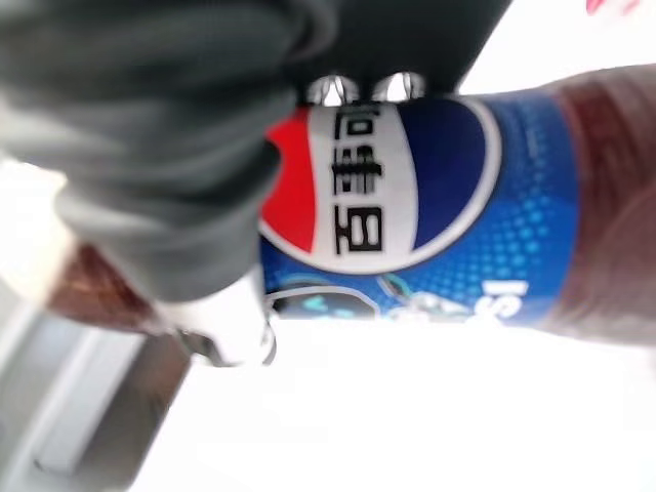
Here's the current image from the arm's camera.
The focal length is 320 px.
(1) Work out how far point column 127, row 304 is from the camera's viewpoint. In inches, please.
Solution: 3.1 inches
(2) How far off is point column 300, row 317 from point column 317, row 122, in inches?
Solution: 1.8 inches
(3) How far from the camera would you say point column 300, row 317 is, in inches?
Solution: 3.3 inches
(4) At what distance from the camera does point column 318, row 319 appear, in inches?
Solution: 3.3 inches
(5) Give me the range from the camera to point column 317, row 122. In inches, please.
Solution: 2.8 inches
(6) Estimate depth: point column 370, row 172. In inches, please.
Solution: 2.6 inches
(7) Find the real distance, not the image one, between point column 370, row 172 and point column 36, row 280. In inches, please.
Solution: 3.3 inches
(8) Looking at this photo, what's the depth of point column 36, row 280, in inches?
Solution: 3.1 inches
